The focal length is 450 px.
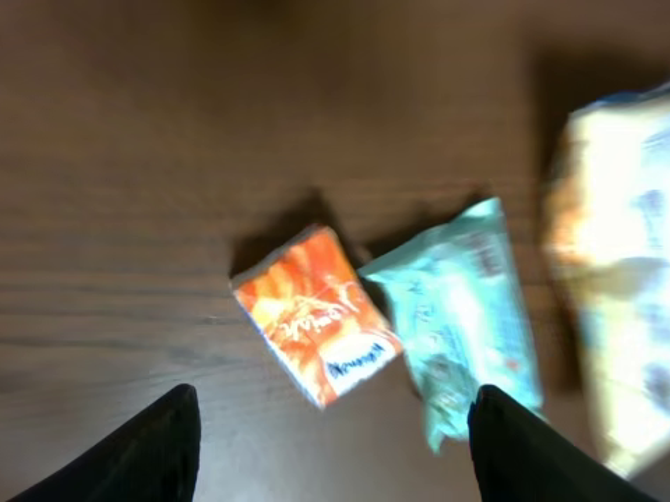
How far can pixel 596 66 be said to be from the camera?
26.7 centimetres

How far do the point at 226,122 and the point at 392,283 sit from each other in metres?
0.111

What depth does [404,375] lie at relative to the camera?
255 mm

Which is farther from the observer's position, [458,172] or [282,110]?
[458,172]

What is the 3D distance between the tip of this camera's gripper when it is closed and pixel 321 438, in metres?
0.166

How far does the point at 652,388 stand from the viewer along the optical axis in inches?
9.28

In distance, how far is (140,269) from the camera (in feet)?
0.690

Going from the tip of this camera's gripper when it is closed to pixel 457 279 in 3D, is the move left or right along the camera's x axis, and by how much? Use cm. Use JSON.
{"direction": "right", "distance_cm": 6.2}

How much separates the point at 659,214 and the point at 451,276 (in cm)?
11.8

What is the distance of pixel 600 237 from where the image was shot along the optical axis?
0.236 metres

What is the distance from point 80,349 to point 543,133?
0.885 ft

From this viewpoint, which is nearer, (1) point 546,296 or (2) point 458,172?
(2) point 458,172

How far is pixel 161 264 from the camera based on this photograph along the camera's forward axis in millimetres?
213

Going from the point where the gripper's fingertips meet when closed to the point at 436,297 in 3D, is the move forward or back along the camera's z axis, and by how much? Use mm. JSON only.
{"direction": "forward", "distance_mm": 129}

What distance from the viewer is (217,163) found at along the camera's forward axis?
0.215 metres

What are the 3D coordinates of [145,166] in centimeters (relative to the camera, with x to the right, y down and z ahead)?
(-8.7, -3.9, 20.6)

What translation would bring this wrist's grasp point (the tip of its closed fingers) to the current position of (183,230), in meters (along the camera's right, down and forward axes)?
(-0.070, -0.043, 0.119)

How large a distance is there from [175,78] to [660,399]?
292 millimetres

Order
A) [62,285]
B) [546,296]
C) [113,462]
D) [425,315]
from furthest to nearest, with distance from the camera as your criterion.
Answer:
1. [546,296]
2. [425,315]
3. [62,285]
4. [113,462]

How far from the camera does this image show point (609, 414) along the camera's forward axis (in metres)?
0.234

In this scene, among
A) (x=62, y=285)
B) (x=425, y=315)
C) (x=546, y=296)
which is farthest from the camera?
(x=546, y=296)

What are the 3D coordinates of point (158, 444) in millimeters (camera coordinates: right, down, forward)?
(-30, 33, 77)

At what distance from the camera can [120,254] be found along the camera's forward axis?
0.207 metres

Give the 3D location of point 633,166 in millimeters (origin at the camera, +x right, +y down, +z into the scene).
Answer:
(142, -40, 216)

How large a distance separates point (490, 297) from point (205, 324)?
143mm

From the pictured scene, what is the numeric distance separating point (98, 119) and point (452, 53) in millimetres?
179
